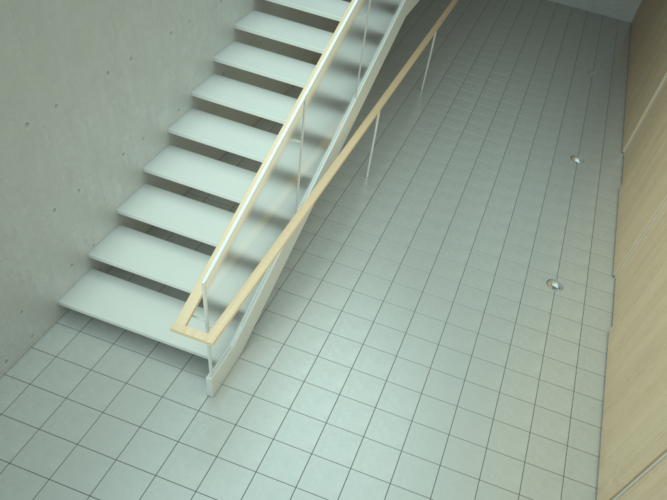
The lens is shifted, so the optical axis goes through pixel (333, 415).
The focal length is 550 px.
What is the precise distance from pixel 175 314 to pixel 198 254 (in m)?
0.66

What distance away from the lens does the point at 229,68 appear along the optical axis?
602 centimetres

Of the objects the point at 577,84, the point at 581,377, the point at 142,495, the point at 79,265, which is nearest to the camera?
the point at 142,495

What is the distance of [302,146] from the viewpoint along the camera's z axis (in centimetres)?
448

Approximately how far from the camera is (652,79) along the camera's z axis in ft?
25.3

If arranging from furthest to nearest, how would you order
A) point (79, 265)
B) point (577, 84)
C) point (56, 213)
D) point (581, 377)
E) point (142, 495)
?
point (577, 84), point (581, 377), point (79, 265), point (56, 213), point (142, 495)

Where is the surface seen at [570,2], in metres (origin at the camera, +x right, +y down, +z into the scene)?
(4.92, -8.57, 11.47)

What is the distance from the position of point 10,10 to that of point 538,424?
470cm

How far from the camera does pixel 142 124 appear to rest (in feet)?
16.2

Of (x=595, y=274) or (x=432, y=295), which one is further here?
(x=595, y=274)

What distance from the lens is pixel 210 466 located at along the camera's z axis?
4.12 m

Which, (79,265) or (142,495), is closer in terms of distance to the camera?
(142,495)

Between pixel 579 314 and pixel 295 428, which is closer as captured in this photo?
pixel 295 428

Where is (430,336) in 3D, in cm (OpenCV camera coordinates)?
(91, -75, 522)

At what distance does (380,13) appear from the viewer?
5.23m

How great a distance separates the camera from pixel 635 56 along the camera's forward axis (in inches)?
376

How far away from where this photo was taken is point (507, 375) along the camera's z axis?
5.04m

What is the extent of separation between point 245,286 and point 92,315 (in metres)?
1.50

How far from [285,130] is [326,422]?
2.20 metres

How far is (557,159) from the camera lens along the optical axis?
7.57 m

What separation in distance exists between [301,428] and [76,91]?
2990mm

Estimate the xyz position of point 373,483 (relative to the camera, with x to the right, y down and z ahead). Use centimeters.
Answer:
(30, 52, 421)

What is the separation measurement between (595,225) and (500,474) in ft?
13.3
